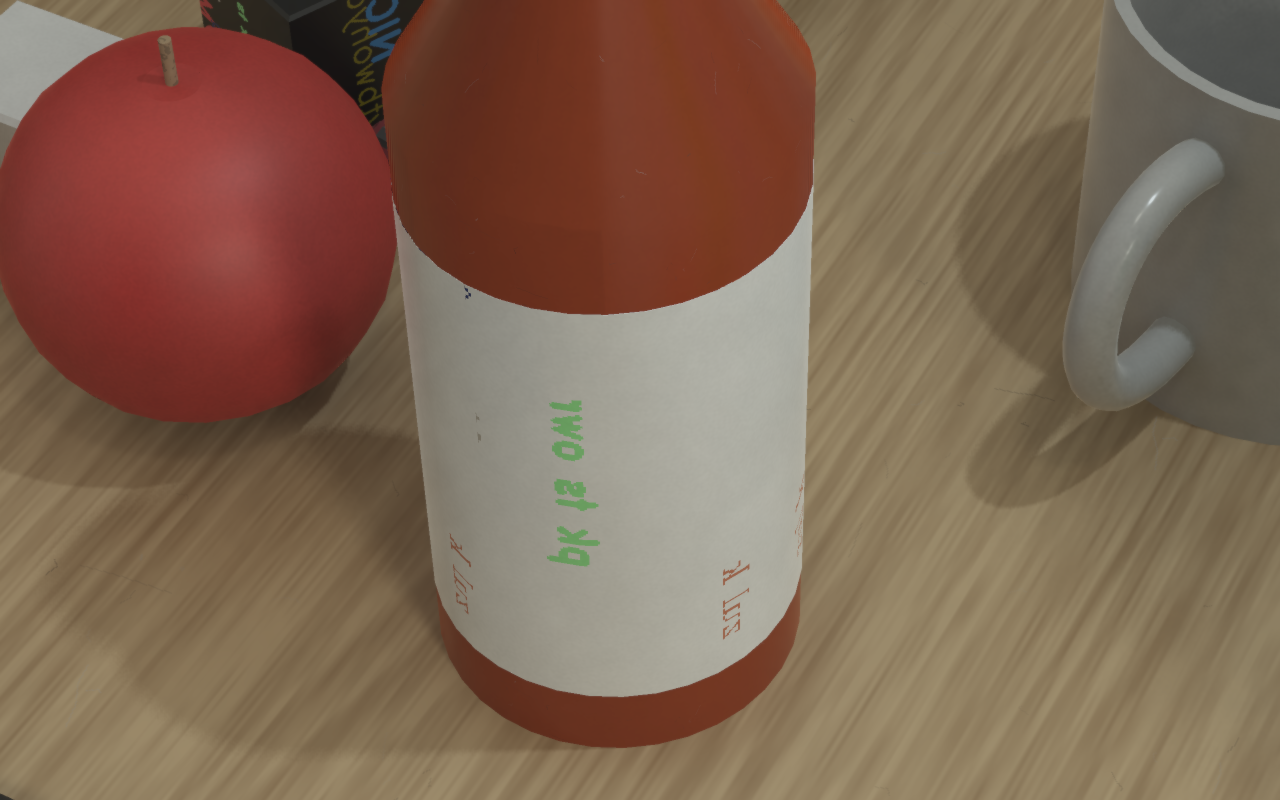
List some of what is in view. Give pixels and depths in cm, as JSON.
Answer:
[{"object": "mug", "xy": [1215, 206], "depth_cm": 53.0}]

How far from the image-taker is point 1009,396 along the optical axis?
576 millimetres

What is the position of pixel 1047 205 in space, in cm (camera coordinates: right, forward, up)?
(8.8, 61.6, 4.2)

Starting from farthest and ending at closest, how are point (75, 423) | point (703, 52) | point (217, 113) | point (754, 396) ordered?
point (75, 423)
point (217, 113)
point (754, 396)
point (703, 52)

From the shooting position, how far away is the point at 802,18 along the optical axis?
0.662 m

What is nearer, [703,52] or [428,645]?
[703,52]

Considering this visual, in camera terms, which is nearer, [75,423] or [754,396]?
[754,396]

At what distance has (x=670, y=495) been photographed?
0.470 metres

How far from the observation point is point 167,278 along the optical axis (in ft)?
1.724

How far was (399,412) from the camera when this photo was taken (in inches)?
22.70

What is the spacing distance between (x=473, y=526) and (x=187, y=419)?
0.300ft

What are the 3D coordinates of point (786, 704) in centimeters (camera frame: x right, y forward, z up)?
(2.7, 52.3, -5.6)

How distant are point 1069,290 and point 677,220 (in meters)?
0.190

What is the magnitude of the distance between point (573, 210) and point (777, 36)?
4.4 centimetres

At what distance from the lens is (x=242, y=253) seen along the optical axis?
52.7 centimetres

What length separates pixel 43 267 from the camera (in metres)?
0.533

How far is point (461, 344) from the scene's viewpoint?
0.455 metres

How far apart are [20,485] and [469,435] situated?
0.134 metres
